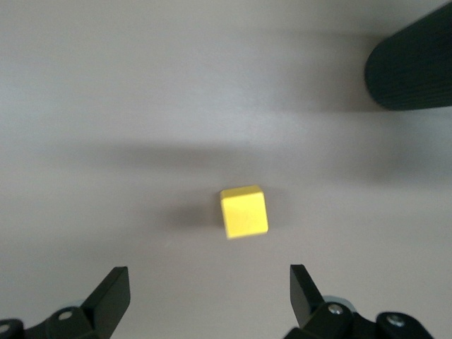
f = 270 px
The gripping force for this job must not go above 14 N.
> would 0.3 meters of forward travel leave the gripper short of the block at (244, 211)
No.
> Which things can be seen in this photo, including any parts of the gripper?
yellow block, dark ribbed object, two black gripper fingers
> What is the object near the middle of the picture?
It is a small yellow block.
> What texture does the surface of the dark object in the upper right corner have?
fine parallel ridges
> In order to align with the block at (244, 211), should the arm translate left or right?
Right.
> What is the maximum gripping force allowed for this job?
14 N
